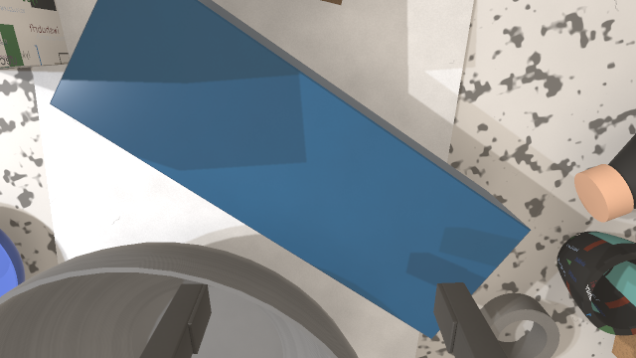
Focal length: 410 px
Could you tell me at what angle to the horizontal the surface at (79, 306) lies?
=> roughly 40°
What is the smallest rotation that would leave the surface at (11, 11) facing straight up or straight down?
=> roughly 90°
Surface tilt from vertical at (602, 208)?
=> roughly 1°
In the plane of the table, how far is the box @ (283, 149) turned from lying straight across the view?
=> roughly 34°
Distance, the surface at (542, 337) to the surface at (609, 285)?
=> roughly 5.4 centimetres
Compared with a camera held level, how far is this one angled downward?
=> roughly 73°
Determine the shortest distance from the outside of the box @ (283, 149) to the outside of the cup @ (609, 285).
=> roughly 5.8 centimetres
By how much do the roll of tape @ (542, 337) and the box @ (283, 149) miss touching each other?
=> roughly 5.4 centimetres
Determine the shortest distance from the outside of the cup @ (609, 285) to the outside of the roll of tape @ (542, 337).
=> roughly 1.9 centimetres
